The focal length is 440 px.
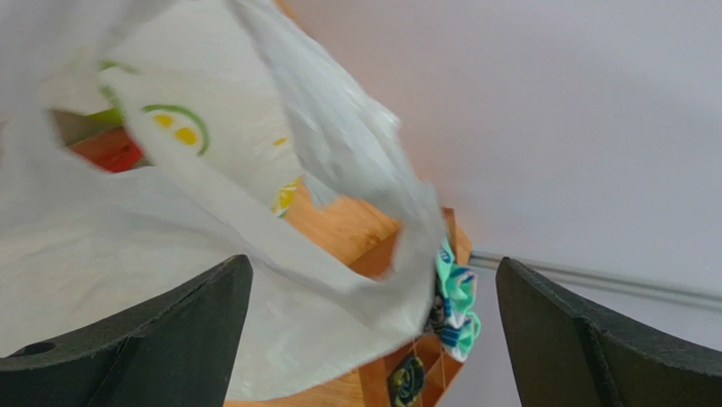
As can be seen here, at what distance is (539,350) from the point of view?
0.353 ft

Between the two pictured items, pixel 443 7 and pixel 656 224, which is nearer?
pixel 443 7

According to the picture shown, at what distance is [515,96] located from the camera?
49.9 centimetres

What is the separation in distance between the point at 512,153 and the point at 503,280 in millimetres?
504

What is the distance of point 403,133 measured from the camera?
26.06 inches

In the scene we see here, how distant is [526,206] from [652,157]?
24.1 cm

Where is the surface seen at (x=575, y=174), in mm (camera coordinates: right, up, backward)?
(294, 39, -595)

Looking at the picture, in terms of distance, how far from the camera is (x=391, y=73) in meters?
0.543

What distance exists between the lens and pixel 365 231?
2.164ft

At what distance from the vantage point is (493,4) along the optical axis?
39.7 cm

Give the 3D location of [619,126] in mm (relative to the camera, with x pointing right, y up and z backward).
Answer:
(289, 86, -482)

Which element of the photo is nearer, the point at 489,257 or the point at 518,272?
the point at 518,272

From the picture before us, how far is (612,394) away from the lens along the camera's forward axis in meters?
0.075

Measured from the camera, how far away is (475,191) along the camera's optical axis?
29.59 inches

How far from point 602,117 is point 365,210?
13.03 inches

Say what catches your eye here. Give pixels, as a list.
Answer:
- plastic bag [86, 257]

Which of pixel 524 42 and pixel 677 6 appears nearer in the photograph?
pixel 677 6

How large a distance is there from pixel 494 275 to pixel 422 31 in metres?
0.692
